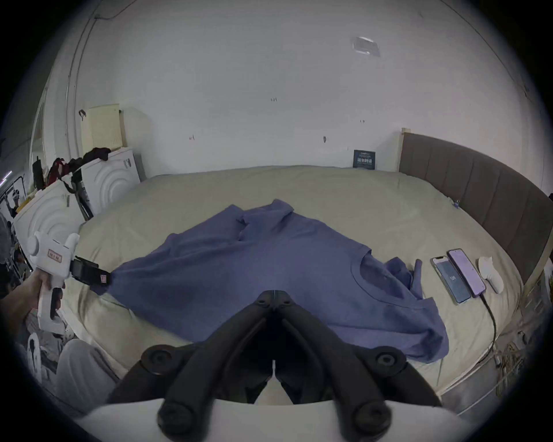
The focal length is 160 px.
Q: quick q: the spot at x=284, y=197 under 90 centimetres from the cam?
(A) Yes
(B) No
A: (A)
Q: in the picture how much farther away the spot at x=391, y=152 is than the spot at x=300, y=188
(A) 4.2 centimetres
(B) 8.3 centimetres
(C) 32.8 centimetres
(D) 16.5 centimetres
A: (C)
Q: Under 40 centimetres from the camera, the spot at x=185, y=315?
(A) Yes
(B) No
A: (A)
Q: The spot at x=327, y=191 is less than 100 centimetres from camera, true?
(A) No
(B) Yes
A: (B)
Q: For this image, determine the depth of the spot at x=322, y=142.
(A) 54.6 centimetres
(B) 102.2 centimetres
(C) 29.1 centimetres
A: (B)
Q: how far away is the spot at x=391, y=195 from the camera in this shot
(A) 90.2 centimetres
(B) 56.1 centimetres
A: (B)
